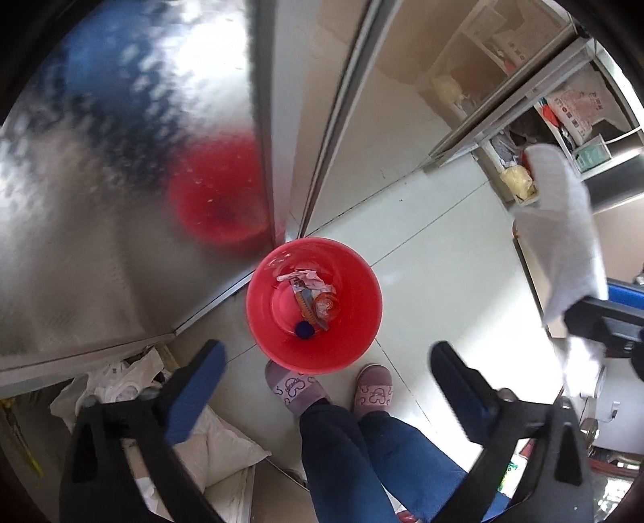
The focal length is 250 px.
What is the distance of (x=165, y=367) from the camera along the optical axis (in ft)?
1.367

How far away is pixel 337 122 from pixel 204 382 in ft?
0.651

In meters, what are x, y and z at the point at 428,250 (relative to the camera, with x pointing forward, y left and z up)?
(0.691, -0.311, 0.053)

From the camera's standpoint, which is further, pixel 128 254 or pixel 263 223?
pixel 263 223

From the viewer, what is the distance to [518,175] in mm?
658

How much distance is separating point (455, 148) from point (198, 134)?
0.724m

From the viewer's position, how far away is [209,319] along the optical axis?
546 millimetres

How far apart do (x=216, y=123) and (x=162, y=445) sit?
0.132m

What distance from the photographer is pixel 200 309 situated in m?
0.481

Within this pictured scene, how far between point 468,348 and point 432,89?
74.8 centimetres

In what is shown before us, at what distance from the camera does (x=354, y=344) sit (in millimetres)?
419

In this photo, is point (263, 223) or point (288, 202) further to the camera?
point (263, 223)

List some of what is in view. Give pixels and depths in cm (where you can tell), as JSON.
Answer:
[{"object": "red bucket", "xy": [313, 303], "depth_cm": 56.7}, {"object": "shiny metal cabinet", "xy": [121, 181]}]

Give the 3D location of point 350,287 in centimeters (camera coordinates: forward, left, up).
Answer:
(50.4, -5.3, -3.9)

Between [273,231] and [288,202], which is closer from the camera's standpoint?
[288,202]

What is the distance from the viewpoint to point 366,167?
34.9 cm

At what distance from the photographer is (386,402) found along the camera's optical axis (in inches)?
21.95

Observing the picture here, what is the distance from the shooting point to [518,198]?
70.5 cm
